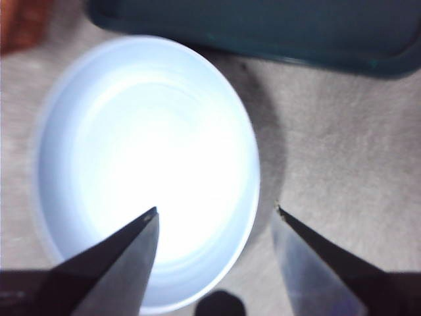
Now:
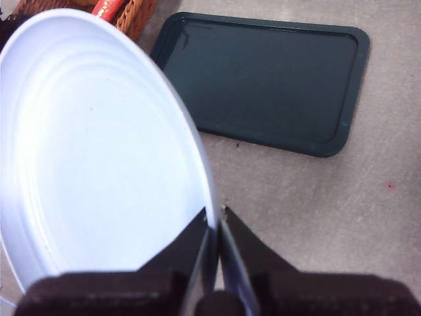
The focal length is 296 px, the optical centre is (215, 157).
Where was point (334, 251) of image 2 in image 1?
[396, 238]
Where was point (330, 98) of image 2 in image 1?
out of view
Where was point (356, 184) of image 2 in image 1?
out of view
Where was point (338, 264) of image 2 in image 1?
[401, 257]
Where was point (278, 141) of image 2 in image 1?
[311, 56]
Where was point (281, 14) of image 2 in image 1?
out of view
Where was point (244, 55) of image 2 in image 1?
out of view
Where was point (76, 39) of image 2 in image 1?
out of view
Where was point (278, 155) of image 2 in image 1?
[310, 80]
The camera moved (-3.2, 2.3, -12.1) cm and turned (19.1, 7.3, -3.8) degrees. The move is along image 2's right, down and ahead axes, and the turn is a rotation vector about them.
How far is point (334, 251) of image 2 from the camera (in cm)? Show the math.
Same point in image 1: (396, 238)
Lens distortion: small
Without the rotation = (396, 238) rotated by (-19.1, -7.3, 3.8) degrees = (363, 361)
Parallax in y = 361 - 251 = 110 px
Pixels from centre = 361 - 157 = 204 px
Depth = (focal length * move down - pixels from centre * move ahead) / parallax = (296 * 2.3 - 204 * (-12.1)) / 110 = (680.8 - (-2468.4)) / 110 = 3149.2 / 110 = 28.6 cm
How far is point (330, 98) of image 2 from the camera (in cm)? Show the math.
Same point in image 1: out of view, so can't triangulate
Depth: about 33.5 cm
